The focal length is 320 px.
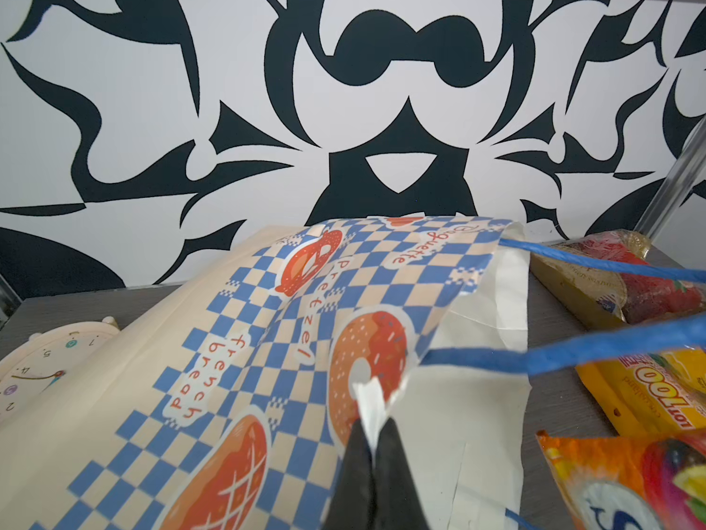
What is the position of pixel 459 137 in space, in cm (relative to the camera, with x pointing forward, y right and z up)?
(49.1, 17.2, 19.0)

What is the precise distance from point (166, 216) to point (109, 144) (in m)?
0.105

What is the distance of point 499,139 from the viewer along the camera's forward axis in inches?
19.90

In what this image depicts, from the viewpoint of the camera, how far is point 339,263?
0.179 m

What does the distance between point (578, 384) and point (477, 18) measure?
0.463 meters

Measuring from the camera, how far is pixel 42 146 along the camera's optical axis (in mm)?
398

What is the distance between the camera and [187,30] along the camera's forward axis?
1.173 ft

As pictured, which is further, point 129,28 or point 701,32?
point 701,32

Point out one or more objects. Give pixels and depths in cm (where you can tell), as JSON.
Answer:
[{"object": "blue handle cord", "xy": [642, 340]}, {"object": "paper bag", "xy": [248, 329], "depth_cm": 20.8}]

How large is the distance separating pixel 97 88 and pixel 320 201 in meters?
0.291

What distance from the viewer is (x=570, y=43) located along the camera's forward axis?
438 mm

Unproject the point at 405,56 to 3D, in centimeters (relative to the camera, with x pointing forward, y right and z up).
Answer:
(41.2, 7.1, 25.9)

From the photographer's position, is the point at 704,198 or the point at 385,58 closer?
the point at 385,58

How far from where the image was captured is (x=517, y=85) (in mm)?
461

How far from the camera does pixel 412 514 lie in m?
0.061

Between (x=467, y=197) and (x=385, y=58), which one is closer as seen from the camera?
(x=385, y=58)

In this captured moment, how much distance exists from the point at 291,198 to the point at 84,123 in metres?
0.256

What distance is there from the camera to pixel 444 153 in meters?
0.502
